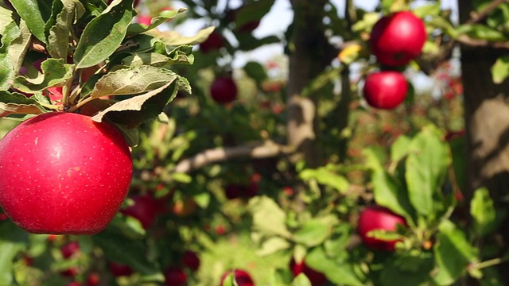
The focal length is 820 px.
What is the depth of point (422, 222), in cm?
95.6
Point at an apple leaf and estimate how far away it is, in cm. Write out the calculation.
Position in the image: (425, 169)
Opposite edges: (421, 214), (430, 125)
Apparent size = sqrt((430 - 421)^2 + (214 - 125)^2) = 89 px
Actual size ≈ 10.4 cm
Distance = focal length * actual size / apparent size = 820 * 10.4 / 89 = 95.8 cm
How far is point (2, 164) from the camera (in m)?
0.621
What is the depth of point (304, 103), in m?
1.162
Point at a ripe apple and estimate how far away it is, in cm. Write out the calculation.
Position in the image: (398, 38)
Opposite edges: (374, 55), (421, 21)
Apparent size = sqrt((421 - 374)^2 + (55 - 21)^2) = 58 px
Actual size ≈ 6.7 cm
Distance = focal length * actual size / apparent size = 820 * 6.7 / 58 = 94.7 cm
